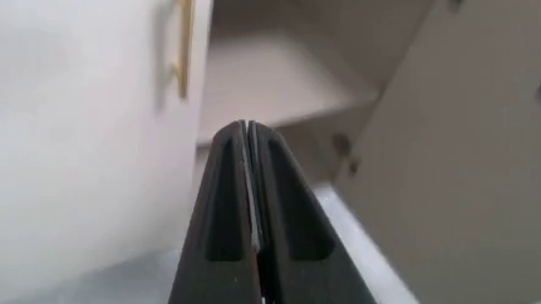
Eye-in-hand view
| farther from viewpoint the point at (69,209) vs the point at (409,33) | point at (409,33) |
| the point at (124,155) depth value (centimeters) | 51.2 |
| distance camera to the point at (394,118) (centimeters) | 72.9 |
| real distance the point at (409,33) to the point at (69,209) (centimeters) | 57.0 |
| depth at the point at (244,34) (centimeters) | 78.4 |
